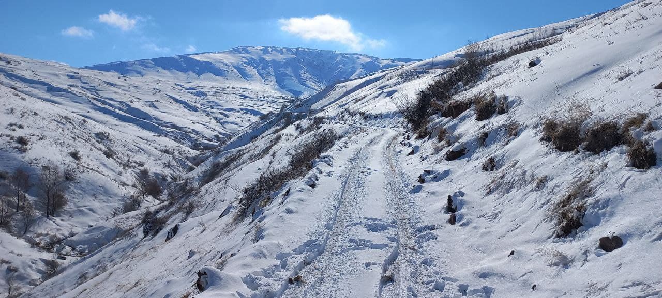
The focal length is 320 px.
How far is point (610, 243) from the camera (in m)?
4.941
